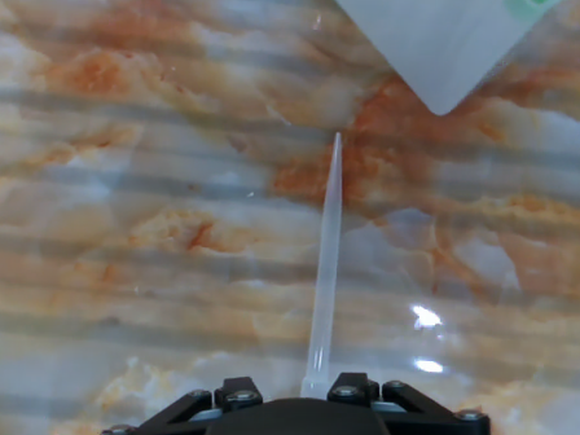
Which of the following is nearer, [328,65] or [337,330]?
[337,330]

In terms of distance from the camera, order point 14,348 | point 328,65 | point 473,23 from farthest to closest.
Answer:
point 328,65, point 14,348, point 473,23

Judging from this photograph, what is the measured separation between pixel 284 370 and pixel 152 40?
0.650 feet

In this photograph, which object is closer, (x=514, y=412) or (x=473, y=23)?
(x=473, y=23)

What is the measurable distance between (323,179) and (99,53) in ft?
0.473

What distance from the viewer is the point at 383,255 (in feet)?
1.048

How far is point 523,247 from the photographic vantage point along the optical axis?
1.064 ft

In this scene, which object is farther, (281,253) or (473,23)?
(281,253)

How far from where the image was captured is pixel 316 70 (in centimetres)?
33.8

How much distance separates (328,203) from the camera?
32.3 cm

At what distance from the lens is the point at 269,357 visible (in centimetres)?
30.6

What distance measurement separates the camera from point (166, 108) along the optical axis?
0.330 meters

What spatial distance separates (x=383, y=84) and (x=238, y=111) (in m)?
0.085

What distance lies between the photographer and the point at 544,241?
0.326 meters

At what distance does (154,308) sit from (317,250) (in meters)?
0.092

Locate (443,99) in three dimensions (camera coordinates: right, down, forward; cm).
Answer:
(8.3, -6.4, 31.6)

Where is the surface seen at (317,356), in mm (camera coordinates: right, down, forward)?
(15, 73, 307)

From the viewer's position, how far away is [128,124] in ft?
1.071

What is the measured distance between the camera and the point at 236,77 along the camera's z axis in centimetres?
33.5

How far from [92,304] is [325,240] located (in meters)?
0.127

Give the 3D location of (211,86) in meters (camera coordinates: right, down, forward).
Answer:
(-0.044, -0.074, 0.333)

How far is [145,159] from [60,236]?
6.0 cm

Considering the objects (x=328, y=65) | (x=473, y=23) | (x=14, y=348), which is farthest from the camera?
(x=328, y=65)
